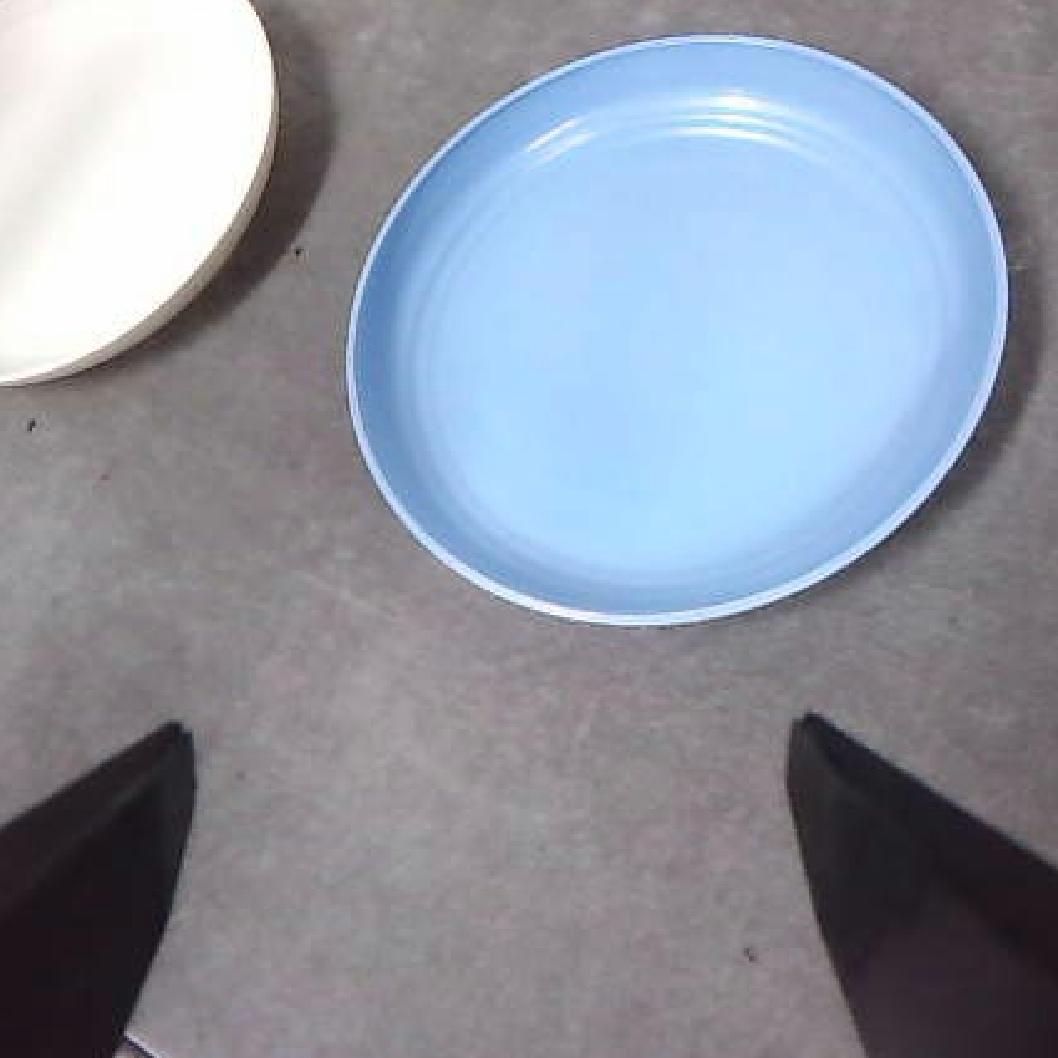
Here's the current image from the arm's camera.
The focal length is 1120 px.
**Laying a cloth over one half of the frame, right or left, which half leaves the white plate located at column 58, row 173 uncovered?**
Right

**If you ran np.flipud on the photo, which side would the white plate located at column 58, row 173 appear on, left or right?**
Left

